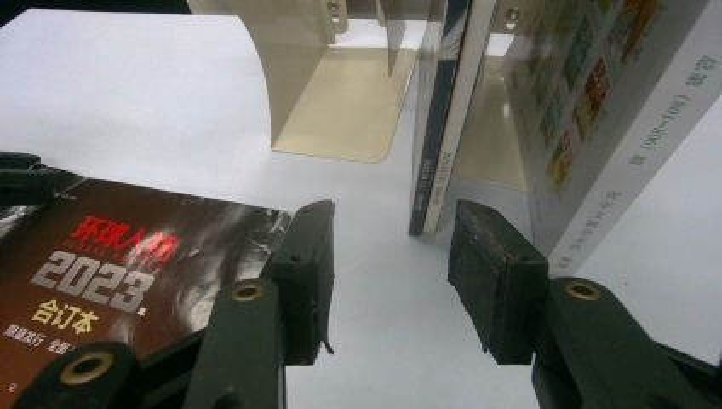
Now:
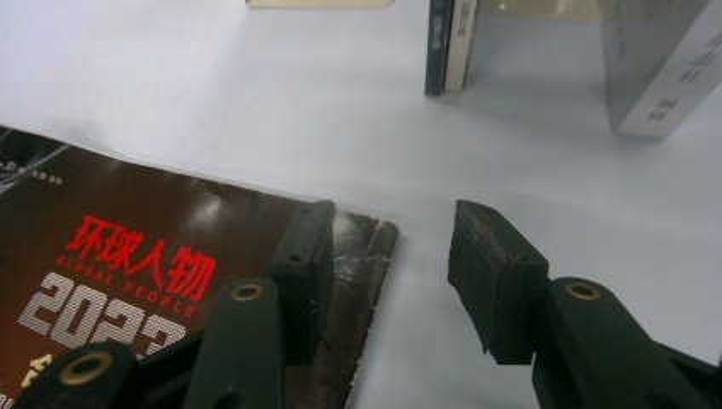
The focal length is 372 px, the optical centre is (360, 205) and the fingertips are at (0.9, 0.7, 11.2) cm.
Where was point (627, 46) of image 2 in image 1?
[542, 215]
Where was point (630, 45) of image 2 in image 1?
[544, 215]
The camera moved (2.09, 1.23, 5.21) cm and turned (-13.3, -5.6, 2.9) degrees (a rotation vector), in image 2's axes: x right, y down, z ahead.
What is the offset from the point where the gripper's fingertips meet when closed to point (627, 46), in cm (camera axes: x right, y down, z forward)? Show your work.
Match in image 1: (542, 215)
Lens distortion: small
Without the rotation = (542, 215) rotated by (13.3, 5.6, -2.9) degrees = (593, 115)
Disparity in y = 115 − 46 = 69 px
Pixels from centre = 115 − 205 = -90 px
Depth = (focal length × move down − pixels from centre × move ahead) ÷ disparity = (372 × 1.23 − (-90) × 5.21) ÷ 69 = (457.56 − (-468.9)) ÷ 69 = 926.46 ÷ 69 = 13.4 cm
Right of the camera = (x − centre x) × depth ÷ focal length = (627 − 360) × 13.4 ÷ 372 = 9.6 cm
Down from the camera = (y − centre y) × depth ÷ focal length = (46 − 205) × 13.4 ÷ 372 = -5.7 cm
From the fingertips = (right, down, depth) − fingertips = (9.6, -5.7, 13.4) − (0.9, 0.7, 11.2) = (8.7, -6.4, 2.2) cm
Is that point where the fingertips would close? no
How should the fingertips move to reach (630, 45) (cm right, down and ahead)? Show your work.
Match in image 1: (544, 215)
Lens distortion: small
Without the rotation = (544, 215) rotated by (13.3, 5.6, -2.9) degrees = (595, 114)
Disparity in y = 114 − 45 = 69 px
Pixels from centre = 114 − 205 = -91 px
Depth = (focal length × move down − pixels from centre × move ahead) ÷ disparity = (372 × 1.23 − (-91) × 5.21) ÷ 69 = (457.56 − (-474.11)) ÷ 69 = 931.67 ÷ 69 = 13.5 cm
Right of the camera = (x − centre x) × depth ÷ focal length = (630 − 360) × 13.5 ÷ 372 = 9.8 cm
Down from the camera = (y − centre y) × depth ÷ focal length = (45 − 205) × 13.5 ÷ 372 = -5.8 cm
From the fingertips = (right, down, depth) − fingertips = (9.8, -5.8, 13.5) − (0.9, 0.7, 11.2) = (8.9, -6.5, 2.3) cm
Is that point where the fingertips would close? no
